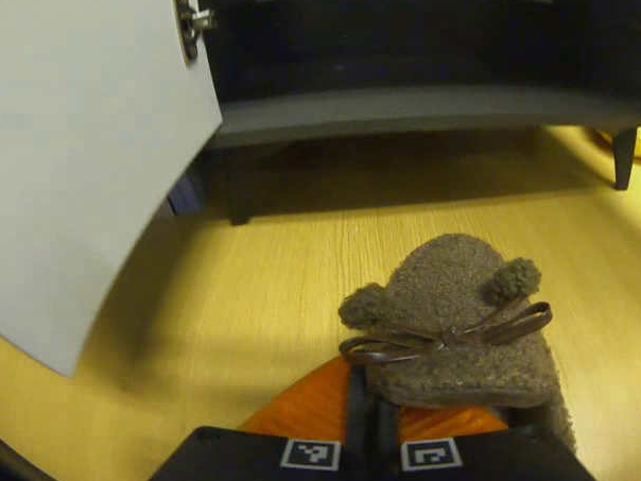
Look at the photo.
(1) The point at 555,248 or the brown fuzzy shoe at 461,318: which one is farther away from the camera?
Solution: The point at 555,248 lies farther out.
